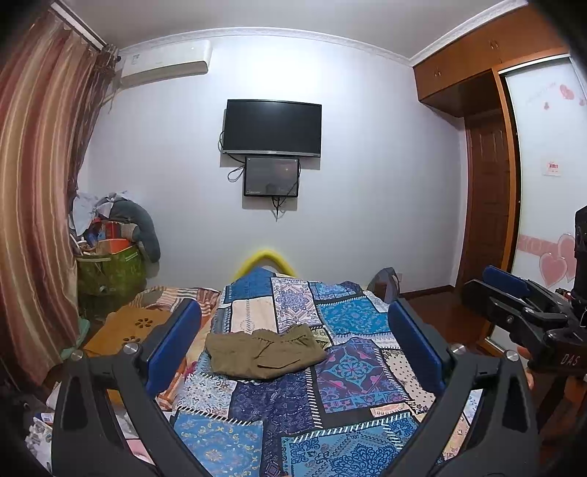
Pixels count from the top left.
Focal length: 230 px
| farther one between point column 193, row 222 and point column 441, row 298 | point column 441, row 298 |
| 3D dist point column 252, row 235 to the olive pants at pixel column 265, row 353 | 1.21 metres |
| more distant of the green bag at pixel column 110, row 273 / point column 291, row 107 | point column 291, row 107 |
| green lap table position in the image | not in this picture |
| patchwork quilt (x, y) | column 352, row 371 |
